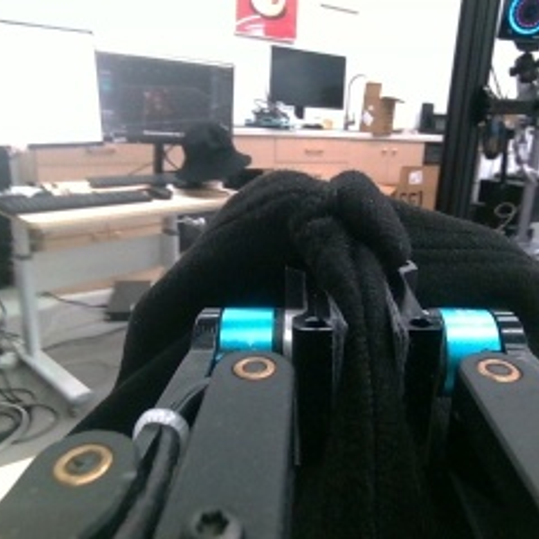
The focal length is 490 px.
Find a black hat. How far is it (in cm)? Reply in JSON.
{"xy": [214, 162], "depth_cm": 166.2}
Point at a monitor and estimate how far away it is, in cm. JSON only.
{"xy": [306, 72], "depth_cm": 334.6}
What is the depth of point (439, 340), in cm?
8.4
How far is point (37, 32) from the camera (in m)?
1.441
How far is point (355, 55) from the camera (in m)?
3.611
